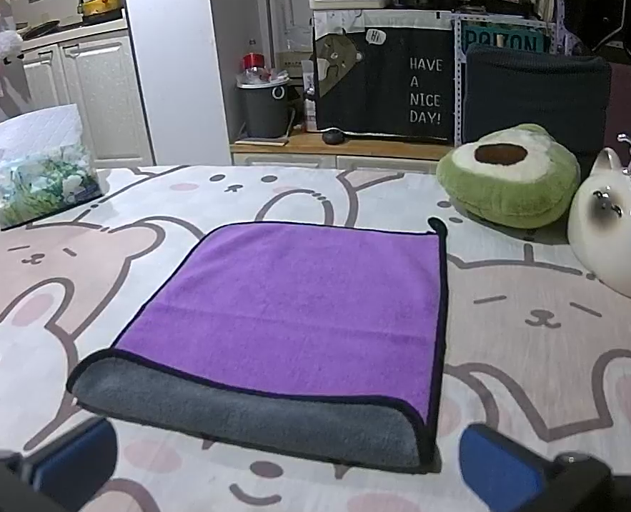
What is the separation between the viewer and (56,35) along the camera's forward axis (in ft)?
7.745

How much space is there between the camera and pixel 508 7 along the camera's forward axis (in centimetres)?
208.1

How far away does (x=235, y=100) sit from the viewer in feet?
7.963

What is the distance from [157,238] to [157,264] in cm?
6.7

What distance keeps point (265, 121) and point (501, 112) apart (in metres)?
1.391

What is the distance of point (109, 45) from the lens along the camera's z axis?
2.326 metres

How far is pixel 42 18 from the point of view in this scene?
2739 millimetres

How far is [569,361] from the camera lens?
1.394 feet

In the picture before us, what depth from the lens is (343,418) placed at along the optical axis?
36.9cm

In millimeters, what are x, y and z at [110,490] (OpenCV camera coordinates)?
(-148, 168, 336)

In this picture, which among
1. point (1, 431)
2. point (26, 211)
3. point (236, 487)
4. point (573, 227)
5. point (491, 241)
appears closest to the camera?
point (236, 487)

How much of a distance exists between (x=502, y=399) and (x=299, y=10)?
8.275 ft

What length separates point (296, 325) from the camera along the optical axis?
1.589 feet

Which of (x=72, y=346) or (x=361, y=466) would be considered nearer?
(x=361, y=466)

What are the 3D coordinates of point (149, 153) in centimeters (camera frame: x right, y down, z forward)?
(-84.3, -53.6, 261.1)

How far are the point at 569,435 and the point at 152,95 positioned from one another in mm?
2444

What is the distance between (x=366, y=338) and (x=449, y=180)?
0.271 meters

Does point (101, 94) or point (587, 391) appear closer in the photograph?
point (587, 391)

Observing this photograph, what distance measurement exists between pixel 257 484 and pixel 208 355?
0.143 meters

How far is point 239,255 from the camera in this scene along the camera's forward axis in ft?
1.967

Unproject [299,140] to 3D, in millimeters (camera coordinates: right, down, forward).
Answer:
(-70, -539, 2438)

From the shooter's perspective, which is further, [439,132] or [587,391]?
[439,132]

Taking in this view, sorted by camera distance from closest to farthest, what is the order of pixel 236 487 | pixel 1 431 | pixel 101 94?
pixel 236 487 → pixel 1 431 → pixel 101 94
